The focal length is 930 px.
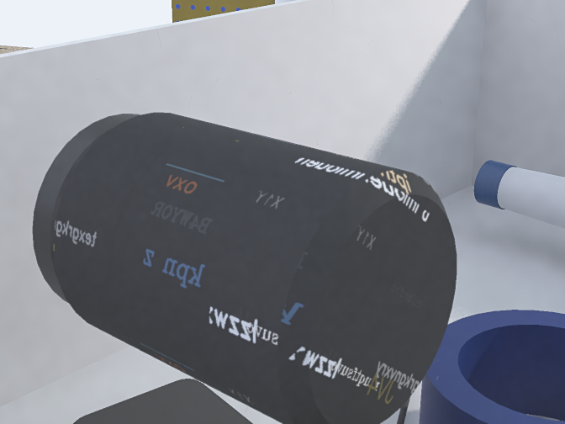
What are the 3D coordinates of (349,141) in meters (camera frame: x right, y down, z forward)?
(0.043, -0.045, 0.598)

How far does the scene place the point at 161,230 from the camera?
282 millimetres

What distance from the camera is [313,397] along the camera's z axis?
258mm

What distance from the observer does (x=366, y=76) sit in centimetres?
59.4

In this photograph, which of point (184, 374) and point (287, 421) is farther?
point (184, 374)

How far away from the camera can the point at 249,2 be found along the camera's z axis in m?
2.867

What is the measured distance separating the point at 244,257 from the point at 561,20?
45.8cm

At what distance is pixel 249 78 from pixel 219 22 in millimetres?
41

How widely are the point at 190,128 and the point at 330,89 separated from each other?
0.267 m

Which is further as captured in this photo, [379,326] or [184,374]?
[184,374]

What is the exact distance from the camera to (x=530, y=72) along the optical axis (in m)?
0.671

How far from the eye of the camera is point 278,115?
1.773 feet

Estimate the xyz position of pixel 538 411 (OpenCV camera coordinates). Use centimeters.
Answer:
(12.1, 9.4, 44.1)

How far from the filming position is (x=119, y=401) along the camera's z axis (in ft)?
1.472

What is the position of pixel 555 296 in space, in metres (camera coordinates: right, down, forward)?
(0.162, 0.050, 0.556)

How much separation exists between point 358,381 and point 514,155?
46.1 cm

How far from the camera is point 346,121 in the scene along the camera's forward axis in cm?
59.1

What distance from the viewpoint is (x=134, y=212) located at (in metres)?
0.291

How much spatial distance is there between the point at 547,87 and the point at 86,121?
365 mm

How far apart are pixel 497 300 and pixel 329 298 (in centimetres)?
32.0
